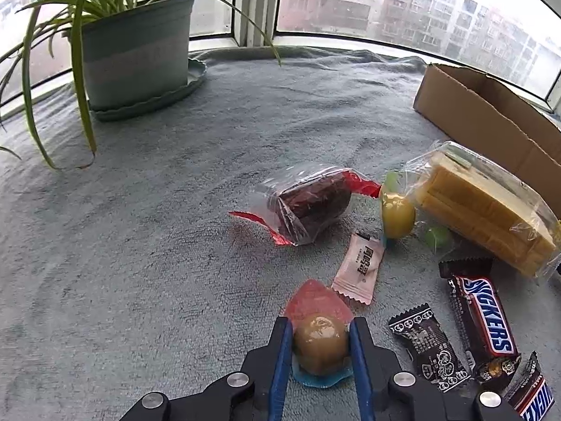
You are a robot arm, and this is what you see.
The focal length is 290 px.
How broad is the tan printed packet at column 355, row 277? Report lengths in millimetres. 20 mm.
If I'm looking through this camera, how far away is the cardboard box at column 469, row 104? Report lengths in millimetres. 229 mm.
The tan printed packet at column 355, row 277 to the grey plant pot at column 134, row 52, how far? Report lengths in millimetres. 265 mm.
